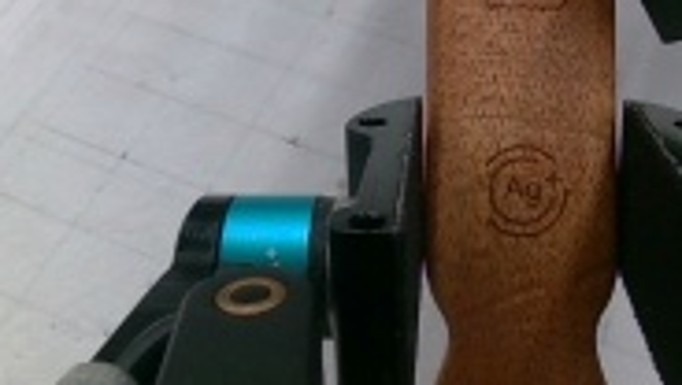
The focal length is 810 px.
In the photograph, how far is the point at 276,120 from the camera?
0.203 metres

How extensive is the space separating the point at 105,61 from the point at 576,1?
0.512 ft

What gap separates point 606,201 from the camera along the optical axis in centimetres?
8.7

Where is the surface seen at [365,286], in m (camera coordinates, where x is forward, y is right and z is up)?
(0.075, 0.002, -0.009)

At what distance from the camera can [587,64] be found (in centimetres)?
8.8

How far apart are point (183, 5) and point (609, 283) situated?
167 millimetres

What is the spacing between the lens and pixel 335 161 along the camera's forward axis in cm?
19.5

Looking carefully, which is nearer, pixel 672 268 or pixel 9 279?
pixel 672 268

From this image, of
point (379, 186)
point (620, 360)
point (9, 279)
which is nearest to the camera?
point (379, 186)

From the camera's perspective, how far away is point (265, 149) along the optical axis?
0.198m

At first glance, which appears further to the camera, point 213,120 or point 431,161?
point 213,120

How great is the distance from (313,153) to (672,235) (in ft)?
0.416

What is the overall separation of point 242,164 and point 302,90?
25mm

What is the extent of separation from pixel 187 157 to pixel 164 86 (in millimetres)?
23

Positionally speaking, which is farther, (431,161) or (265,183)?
(265,183)

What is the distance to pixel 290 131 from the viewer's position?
0.658 feet

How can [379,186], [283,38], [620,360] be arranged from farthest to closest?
1. [283,38]
2. [620,360]
3. [379,186]

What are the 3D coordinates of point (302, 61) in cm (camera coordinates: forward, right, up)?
(21.1, -1.0, 3.5)

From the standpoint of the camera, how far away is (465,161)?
8.9 cm

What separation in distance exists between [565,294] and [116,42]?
0.542 ft

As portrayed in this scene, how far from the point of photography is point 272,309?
6.8 cm

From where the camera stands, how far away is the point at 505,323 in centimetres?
8.7

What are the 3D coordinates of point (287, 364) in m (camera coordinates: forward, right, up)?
(0.061, -0.004, -0.013)
